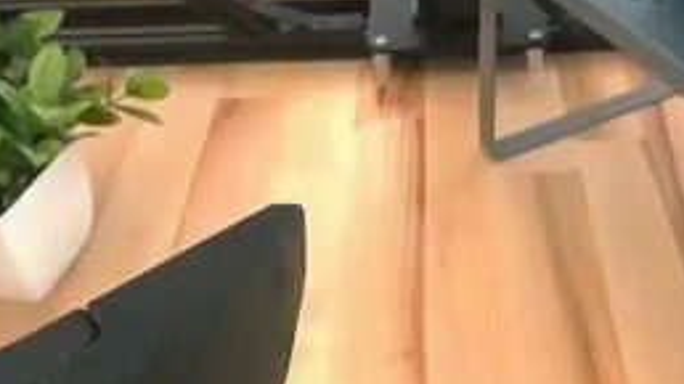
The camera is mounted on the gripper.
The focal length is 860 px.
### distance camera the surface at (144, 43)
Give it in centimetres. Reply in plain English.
The z-distance from the camera to the surface at (144, 43) is 63.0 centimeters.

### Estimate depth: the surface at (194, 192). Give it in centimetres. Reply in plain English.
The range from the camera to the surface at (194, 192) is 52.2 centimeters.

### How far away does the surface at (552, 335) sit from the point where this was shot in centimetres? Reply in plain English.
Looking through the camera, the surface at (552, 335) is about 41.6 centimeters away.

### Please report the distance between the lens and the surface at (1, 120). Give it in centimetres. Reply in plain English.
The depth of the surface at (1, 120) is 40.8 centimeters.

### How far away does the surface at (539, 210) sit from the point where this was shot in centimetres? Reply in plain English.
The surface at (539, 210) lies at roughly 47.9 centimeters from the camera.

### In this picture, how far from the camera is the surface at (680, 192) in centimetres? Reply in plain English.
The surface at (680, 192) is at a depth of 47.7 centimeters.

